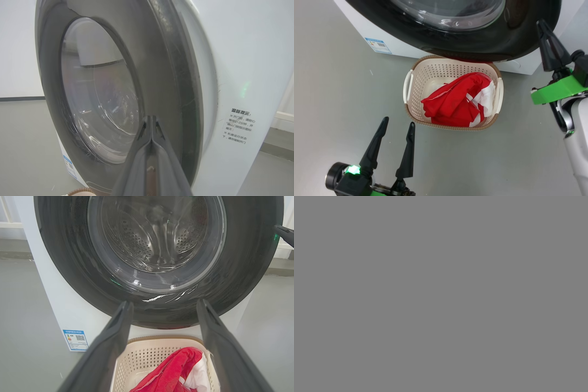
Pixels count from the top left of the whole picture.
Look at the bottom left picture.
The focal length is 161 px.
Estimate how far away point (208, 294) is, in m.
0.422
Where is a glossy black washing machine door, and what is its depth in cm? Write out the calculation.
Pixel: (249, 243)
Endpoints: (45, 245), (276, 245)
Size in pixels = 276 - 45 = 231 px
Actual size ≈ 47.7 cm
Distance = focal length × actual size / size in pixels = 161 × 47.7 / 231 = 33.2 cm
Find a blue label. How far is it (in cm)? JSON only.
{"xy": [75, 340], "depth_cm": 54.4}
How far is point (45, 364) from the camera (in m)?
0.548
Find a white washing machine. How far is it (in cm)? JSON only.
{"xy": [58, 293], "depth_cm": 44.1}
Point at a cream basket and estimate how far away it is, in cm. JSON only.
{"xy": [144, 359], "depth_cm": 53.8}
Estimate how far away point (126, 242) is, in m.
0.429
